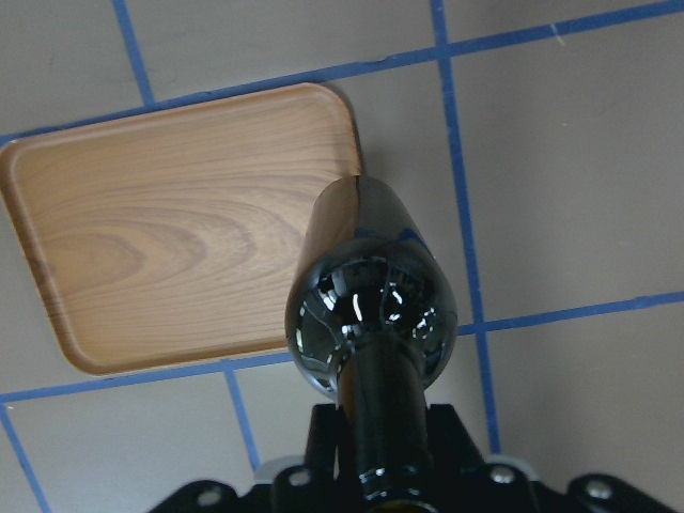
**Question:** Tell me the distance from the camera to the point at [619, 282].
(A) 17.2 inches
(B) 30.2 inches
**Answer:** (A) 17.2 inches

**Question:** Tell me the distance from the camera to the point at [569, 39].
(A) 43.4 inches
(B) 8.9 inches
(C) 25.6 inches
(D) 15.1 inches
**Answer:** (D) 15.1 inches

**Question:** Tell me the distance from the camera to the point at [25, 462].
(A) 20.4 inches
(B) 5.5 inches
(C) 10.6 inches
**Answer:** (A) 20.4 inches

